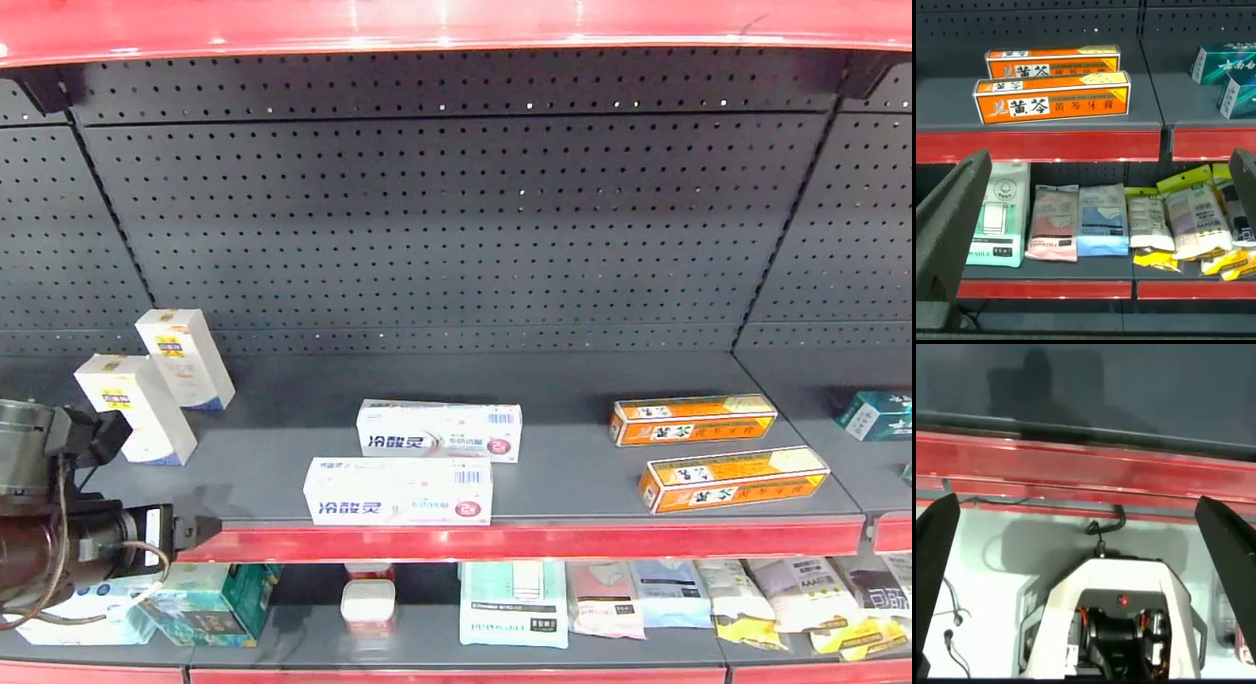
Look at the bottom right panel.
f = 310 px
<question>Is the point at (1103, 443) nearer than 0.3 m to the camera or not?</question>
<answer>Yes.</answer>
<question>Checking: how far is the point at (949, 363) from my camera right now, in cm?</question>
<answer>15.3 cm or so.</answer>
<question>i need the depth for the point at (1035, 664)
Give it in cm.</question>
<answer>It's roughly 83.4 cm from the lens.</answer>
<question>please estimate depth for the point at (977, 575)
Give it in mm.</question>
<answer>The point at (977, 575) sits about 1025 mm away.</answer>
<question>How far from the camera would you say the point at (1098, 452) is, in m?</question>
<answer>Depth: 0.170 m.</answer>
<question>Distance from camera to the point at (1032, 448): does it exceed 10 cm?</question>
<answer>Yes.</answer>
